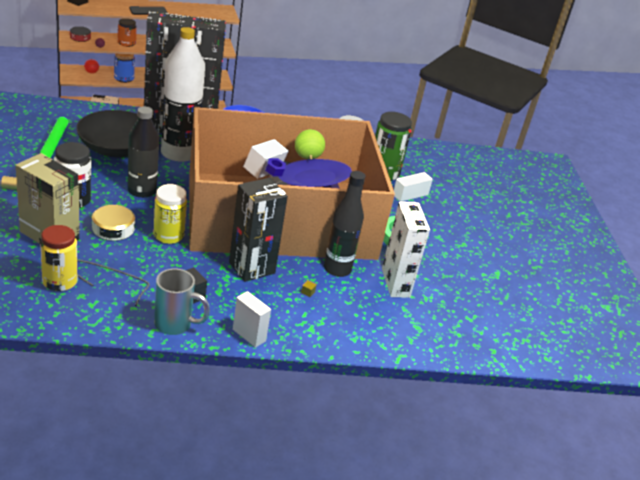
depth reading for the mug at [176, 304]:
1.5 metres
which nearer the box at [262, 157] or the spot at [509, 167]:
the box at [262, 157]
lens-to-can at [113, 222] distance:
1.7 metres
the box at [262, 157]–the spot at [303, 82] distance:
2.5 metres
